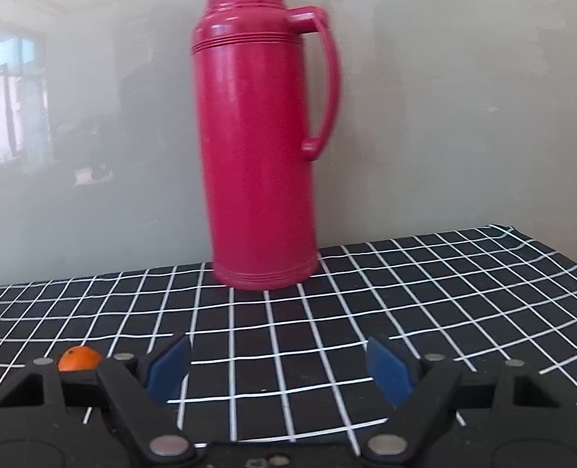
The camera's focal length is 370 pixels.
- Not the pixel distance, the real one: how far is the pink thermos seen at (261, 138) from the point at (290, 194)?
- Around 0.068 metres.
- Not the pixel distance, the real one: how far is the point at (421, 256) from the point at (281, 254)?
- Around 0.193 metres.
- Not the pixel distance, the real one: how far is the point at (160, 139) from the point at (429, 302)?
- Around 0.388 metres.
- Not the pixel distance, the real one: how far is the point at (290, 55) from the point at (270, 100)?
- Around 0.054 metres.
- What depth does the camera see the pink thermos seen at (261, 138) at?
- Around 0.371 metres.
- Of the point at (290, 55) and the point at (421, 256), which one is farther from the camera?
- The point at (421, 256).
- The point at (290, 194) — depth?
- Around 0.398 metres.
- From the camera, how far is the point at (160, 139)?
- Around 0.463 metres.
